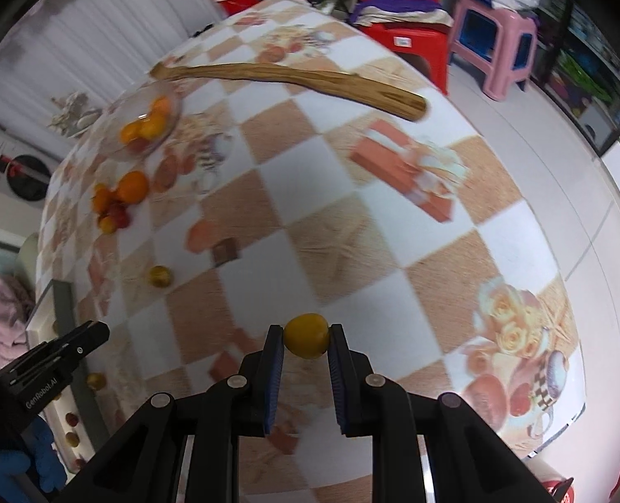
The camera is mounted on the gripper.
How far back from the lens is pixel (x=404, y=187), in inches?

7

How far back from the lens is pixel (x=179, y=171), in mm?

237

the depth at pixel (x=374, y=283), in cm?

16

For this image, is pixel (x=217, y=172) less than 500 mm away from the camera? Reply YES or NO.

YES

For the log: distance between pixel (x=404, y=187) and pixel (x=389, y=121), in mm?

67

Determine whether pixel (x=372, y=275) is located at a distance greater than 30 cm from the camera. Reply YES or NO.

NO

